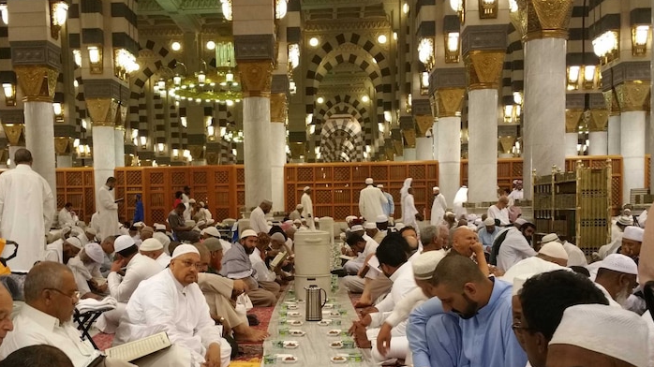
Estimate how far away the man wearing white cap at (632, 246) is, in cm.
520.7
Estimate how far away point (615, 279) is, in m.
4.305
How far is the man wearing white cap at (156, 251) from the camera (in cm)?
612.5
